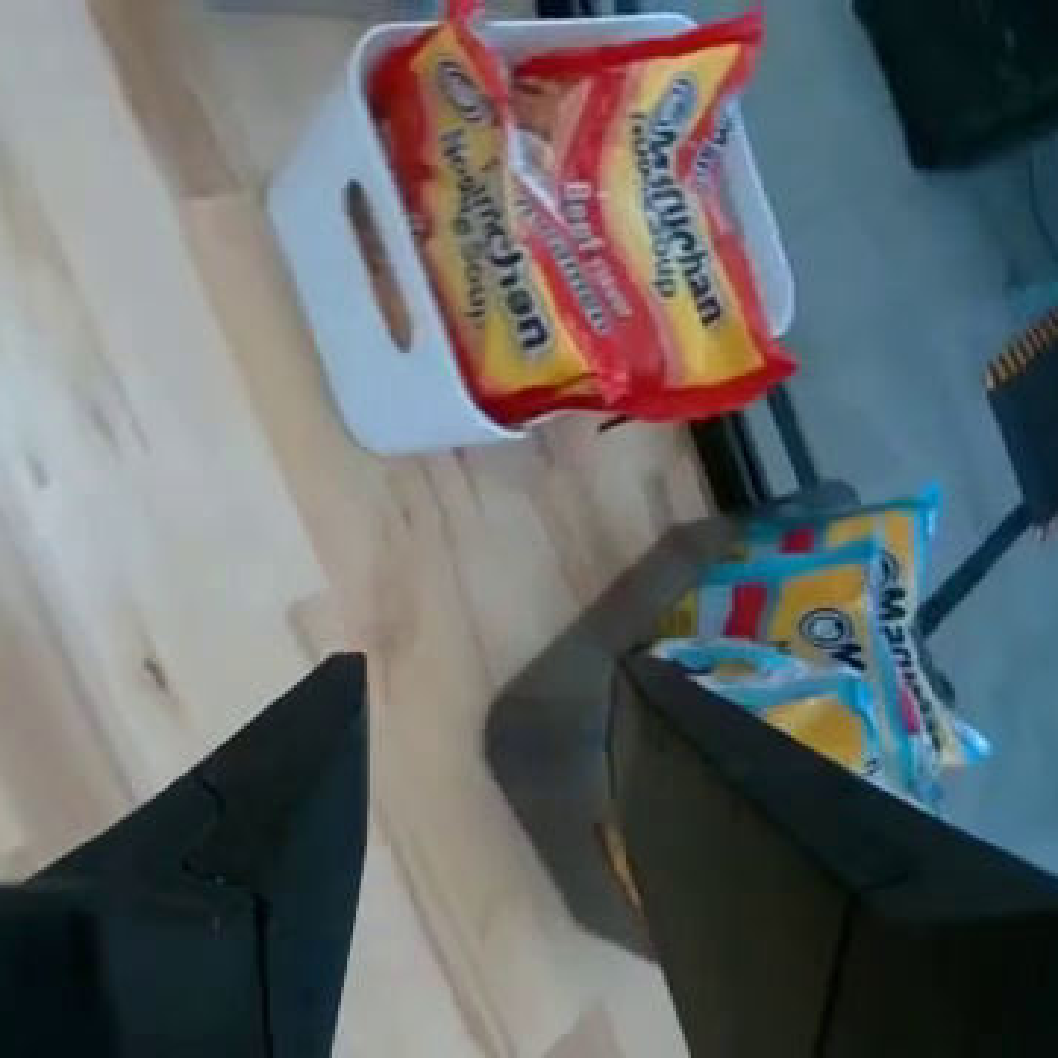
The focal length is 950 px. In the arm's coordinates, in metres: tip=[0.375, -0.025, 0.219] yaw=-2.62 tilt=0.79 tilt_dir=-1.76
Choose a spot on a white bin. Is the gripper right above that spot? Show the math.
White bin: pixel (407, 407)
Going straight down, the gripper lands at: (32, 714)
Error right in the image ≈ 0.107 m
Error up in the image ≈ 0.107 m
Image right, in the arm's axes = (cos(yaw), sin(yaw)) = (cos(-2.62), sin(-2.62)) = (-0.867, -0.498)
Image up, in the arm's axes = (-sin(yaw), cos(yaw)) = (0.498, -0.867)
Move = error right · image right + error up · image up = 0.107 · (-0.867, -0.498) + 0.107 · (0.498, -0.867) = (-0.039, -0.146) m
New position = tip + move = (0.375, -0.025) + (-0.039, -0.146) = (0.336, -0.171) m
Distance to move = √((-0.039)² + (-0.146)²) = 0.151 m
Lined up (within 0.02 m)? 0.151 ≥ 0.02, so no
